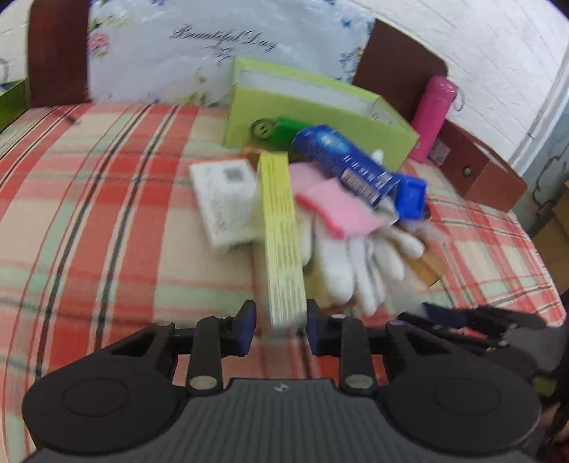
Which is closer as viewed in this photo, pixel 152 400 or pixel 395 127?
pixel 152 400

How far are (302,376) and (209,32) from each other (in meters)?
0.472

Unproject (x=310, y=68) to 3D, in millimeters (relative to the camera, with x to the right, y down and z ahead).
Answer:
(53, -301, 390)

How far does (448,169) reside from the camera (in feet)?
1.610

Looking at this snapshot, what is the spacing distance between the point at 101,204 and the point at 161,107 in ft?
0.788

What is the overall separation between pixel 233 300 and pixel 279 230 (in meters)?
0.079

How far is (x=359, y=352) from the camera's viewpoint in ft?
0.244

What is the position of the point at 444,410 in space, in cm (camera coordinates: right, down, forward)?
(3.8, 3.9, 4.3)

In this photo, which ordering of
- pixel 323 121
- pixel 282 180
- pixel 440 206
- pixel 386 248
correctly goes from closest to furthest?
1. pixel 282 180
2. pixel 386 248
3. pixel 323 121
4. pixel 440 206

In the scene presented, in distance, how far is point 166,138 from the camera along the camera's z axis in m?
0.309

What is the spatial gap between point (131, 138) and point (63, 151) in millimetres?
101

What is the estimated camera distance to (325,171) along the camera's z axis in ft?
0.878

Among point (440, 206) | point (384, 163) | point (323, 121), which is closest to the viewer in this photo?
point (323, 121)

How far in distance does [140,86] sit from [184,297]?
15.63 inches

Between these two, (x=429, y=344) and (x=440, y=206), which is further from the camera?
(x=440, y=206)

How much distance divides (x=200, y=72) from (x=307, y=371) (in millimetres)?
453

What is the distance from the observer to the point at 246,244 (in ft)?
0.768

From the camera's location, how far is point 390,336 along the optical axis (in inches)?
3.45

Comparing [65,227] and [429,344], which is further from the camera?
[65,227]

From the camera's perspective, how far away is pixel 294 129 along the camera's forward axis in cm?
30.0

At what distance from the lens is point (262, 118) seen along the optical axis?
0.987 ft

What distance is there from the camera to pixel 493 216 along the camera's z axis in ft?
1.589

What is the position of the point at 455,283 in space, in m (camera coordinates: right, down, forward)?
(0.235, 0.057, 0.296)
